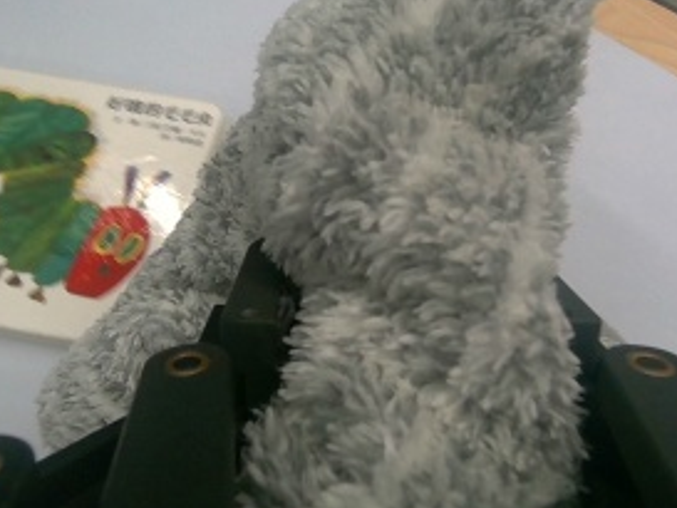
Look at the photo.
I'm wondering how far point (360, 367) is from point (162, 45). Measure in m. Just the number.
0.282
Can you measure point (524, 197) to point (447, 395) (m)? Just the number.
0.030
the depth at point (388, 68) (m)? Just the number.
0.082
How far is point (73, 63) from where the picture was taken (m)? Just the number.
0.287
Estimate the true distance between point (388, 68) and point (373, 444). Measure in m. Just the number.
0.055
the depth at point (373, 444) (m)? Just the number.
0.064
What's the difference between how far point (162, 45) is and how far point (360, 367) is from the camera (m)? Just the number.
0.228
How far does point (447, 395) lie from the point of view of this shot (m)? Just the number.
0.066
